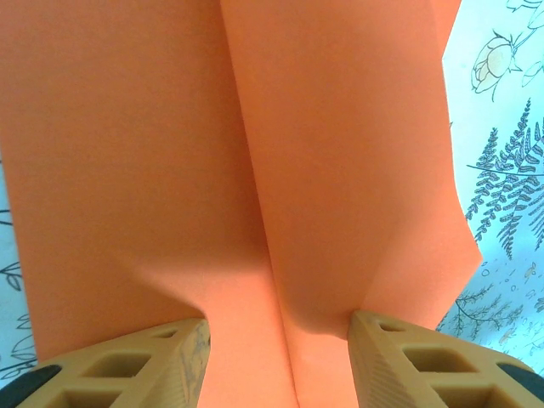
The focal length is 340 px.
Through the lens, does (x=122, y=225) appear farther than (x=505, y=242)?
No

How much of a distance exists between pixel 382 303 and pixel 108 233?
0.08 m

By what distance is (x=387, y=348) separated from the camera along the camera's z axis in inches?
2.71

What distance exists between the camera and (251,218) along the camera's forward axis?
0.08 m

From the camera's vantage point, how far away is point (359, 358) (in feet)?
0.28

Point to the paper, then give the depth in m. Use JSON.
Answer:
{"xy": [256, 153], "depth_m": 0.073}

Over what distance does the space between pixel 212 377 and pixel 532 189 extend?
0.16m

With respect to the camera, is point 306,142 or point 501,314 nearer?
point 306,142

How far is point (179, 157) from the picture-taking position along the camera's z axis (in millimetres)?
69

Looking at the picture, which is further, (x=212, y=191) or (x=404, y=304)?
(x=404, y=304)

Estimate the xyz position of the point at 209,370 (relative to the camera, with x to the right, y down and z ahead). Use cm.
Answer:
(-1.7, 4.9, 9.8)

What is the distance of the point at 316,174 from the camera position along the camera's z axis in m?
0.08

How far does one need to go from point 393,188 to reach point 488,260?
119 mm

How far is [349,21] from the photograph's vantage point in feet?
0.21

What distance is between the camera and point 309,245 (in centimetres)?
8.3

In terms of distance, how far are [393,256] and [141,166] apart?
7.0cm

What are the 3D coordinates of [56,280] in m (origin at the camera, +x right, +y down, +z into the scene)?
(-0.043, 0.015, 0.067)

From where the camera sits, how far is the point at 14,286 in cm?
6.4
